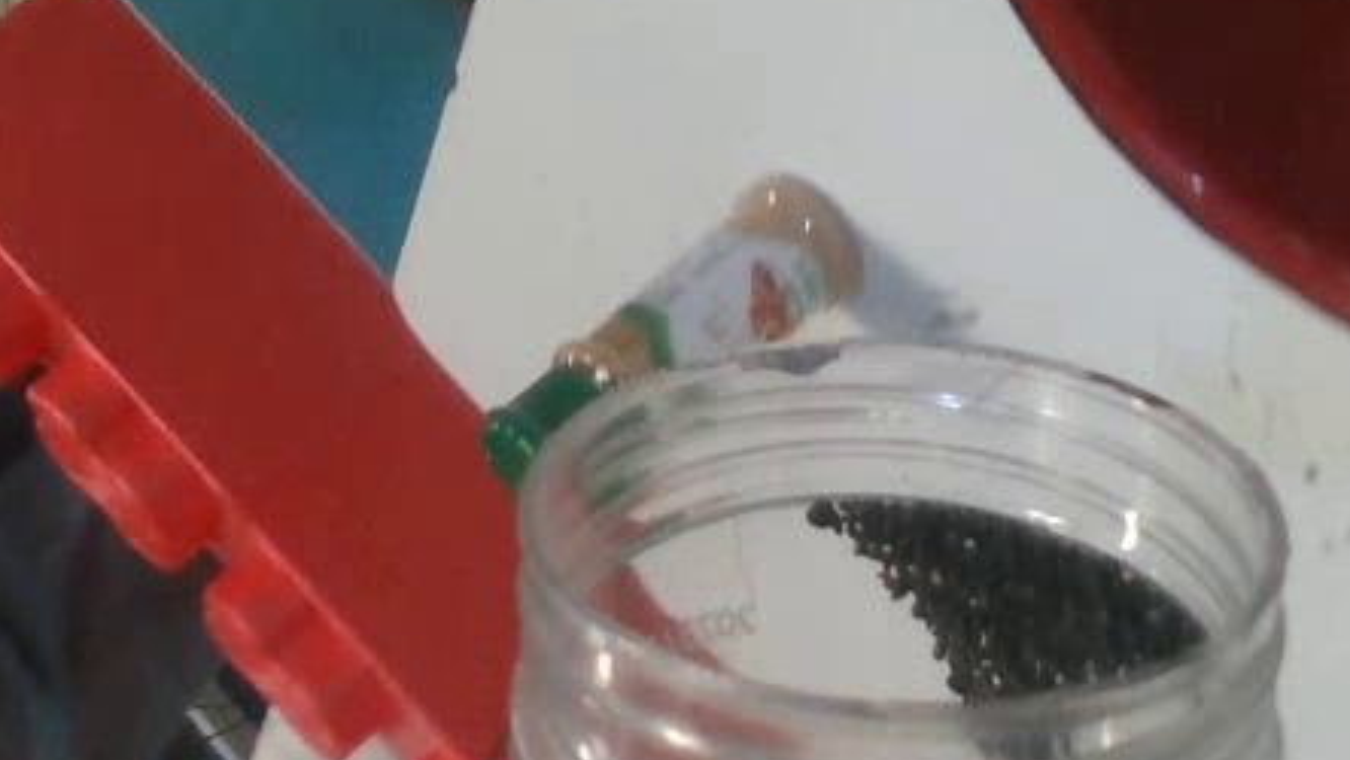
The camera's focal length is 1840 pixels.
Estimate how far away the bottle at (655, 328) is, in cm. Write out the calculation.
Real size ≈ 10.4 cm
Edges: (485, 431), (845, 215)
Size in the image = √((845 − 485)² + (431 − 215)²) = 420 px
Distance from the camera = focal length × real size / size in the image = 1840 × 10.4 / 420 = 45.6 cm
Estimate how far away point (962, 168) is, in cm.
40.2
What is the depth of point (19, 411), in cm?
117.2
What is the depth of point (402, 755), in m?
1.033
